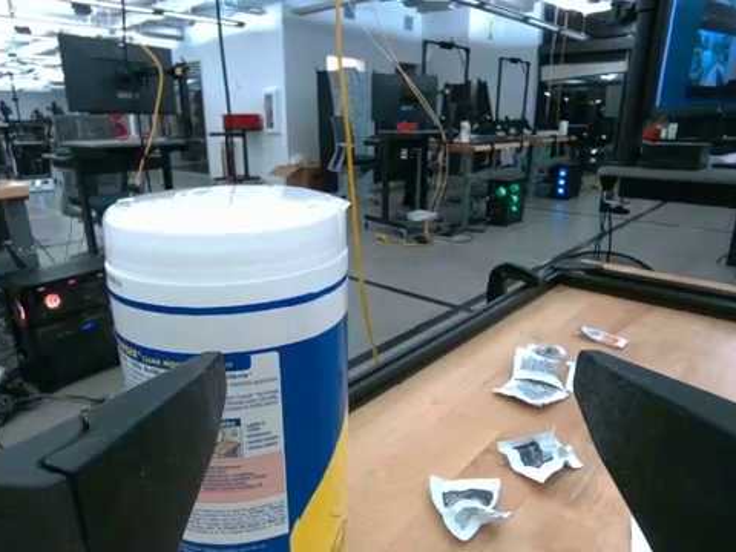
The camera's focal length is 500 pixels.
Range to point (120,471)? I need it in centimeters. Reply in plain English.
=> The z-distance from the camera to point (120,471) is 6.7 cm.
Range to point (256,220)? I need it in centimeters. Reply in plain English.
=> The z-distance from the camera to point (256,220) is 18.4 cm.
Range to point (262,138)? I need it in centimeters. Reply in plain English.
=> The z-distance from the camera to point (262,138) is 606.5 cm.
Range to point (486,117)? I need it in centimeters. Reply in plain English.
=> The z-distance from the camera to point (486,117) is 517.9 cm.
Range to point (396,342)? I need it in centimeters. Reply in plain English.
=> The z-distance from the camera to point (396,342) is 244.8 cm.
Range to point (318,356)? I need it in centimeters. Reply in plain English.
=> The z-distance from the camera to point (318,356) is 20.2 cm.
